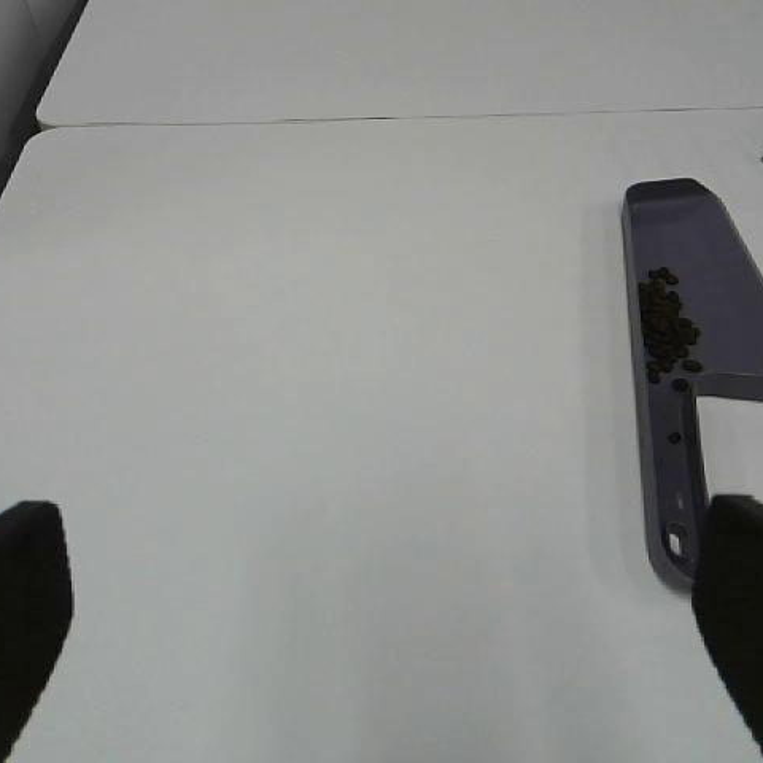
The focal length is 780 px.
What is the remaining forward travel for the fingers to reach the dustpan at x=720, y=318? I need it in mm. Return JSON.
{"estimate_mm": 360}
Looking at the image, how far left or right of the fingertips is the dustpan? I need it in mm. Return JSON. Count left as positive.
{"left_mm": -215}
